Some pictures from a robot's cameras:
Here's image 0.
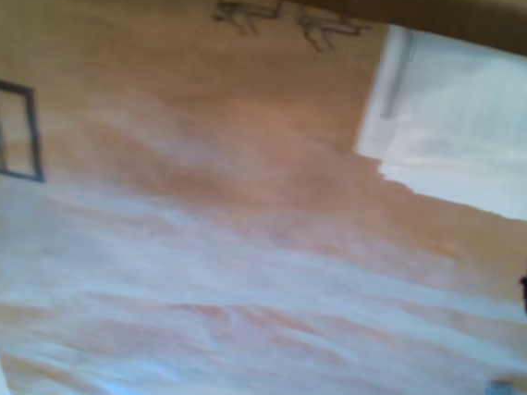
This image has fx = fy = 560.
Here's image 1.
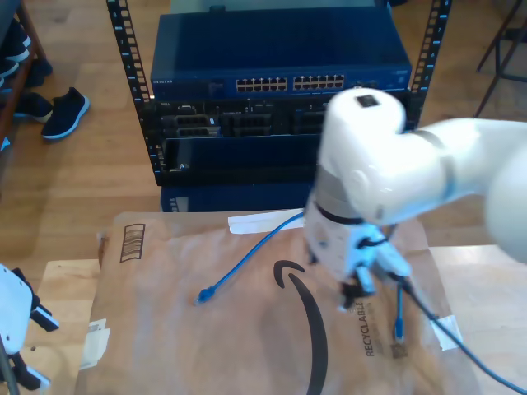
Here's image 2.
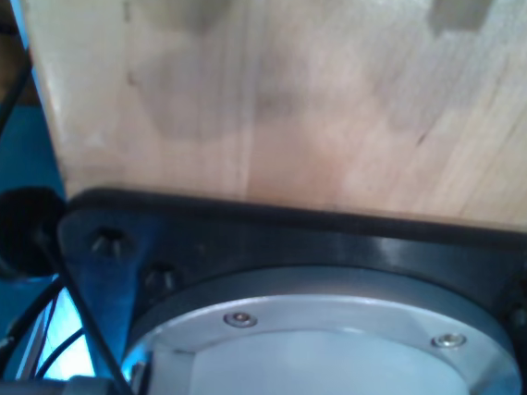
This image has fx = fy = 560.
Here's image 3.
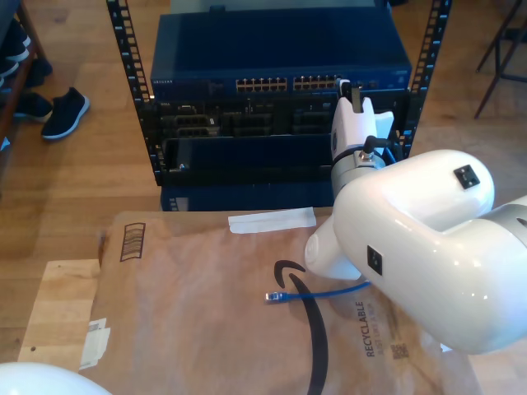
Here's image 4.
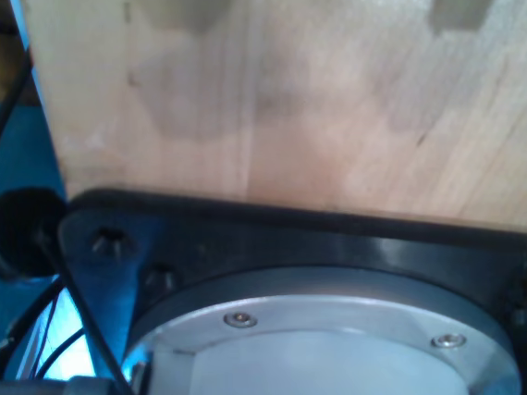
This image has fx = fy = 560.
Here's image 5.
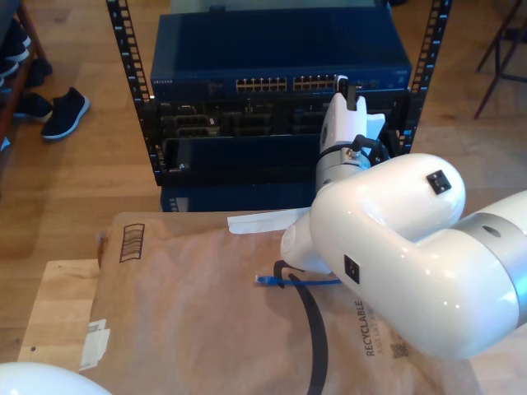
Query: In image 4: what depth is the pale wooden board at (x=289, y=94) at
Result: 0.107 m
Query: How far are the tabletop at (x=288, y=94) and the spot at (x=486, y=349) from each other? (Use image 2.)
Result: 0.089 m
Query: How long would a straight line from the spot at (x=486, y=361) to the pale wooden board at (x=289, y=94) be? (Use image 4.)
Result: 0.096 m
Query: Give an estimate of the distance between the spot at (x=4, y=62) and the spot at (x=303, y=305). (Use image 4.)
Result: 1.058 m
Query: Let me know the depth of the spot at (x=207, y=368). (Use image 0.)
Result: 0.314 m
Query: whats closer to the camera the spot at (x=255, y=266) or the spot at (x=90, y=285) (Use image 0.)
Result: The spot at (x=255, y=266)
